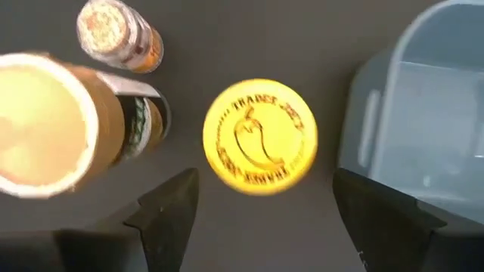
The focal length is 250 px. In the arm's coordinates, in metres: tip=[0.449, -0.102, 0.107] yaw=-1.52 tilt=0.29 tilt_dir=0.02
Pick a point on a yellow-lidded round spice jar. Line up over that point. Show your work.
Yellow-lidded round spice jar: at (259, 136)
Where the gripper would land: (266, 178)
Error right in the image ≈ -0.003 m
Error up in the image ≈ 0.019 m
Image right, in the arm's axes = (cos(yaw), sin(yaw)) = (cos(-1.52), sin(-1.52)) = (0.051, -0.999)
Image up, in the arm's axes = (-sin(yaw), cos(yaw)) = (0.999, 0.051)
Move = error right × image right + error up × image up = -0.003 × (0.051, -0.999) + 0.019 × (0.999, 0.051) = (0.019, 0.004) m
Goal = tip + move = (0.449, -0.102) + (0.019, 0.004) = (0.468, -0.098) m
Length of the move = √(0.019² + 0.004²) = 0.019 m
Lined up before the move (within 0.02 m)? 0.019 < 0.02, so yes
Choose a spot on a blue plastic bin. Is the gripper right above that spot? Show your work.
Blue plastic bin: at (412, 120)
Where the gripper would land: (266, 178)
Error right in the image ≈ 0.138 m
Error up in the image ≈ 0.026 m
Image right, in the arm's axes = (cos(yaw), sin(yaw)) = (cos(-1.52), sin(-1.52)) = (0.051, -0.999)
Image up, in the arm's axes = (-sin(yaw), cos(yaw)) = (0.999, 0.051)
Move = error right × image right + error up × image up = 0.138 × (0.051, -0.999) + 0.026 × (0.999, 0.051) = (0.033, -0.137) m
Goal = tip + move = (0.449, -0.102) + (0.033, -0.137) = (0.482, -0.239) m
Length of the move = √(0.033² + (-0.137)²) = 0.141 m
Lined up (within 0.02 m)? 0.141 ≥ 0.02, so no
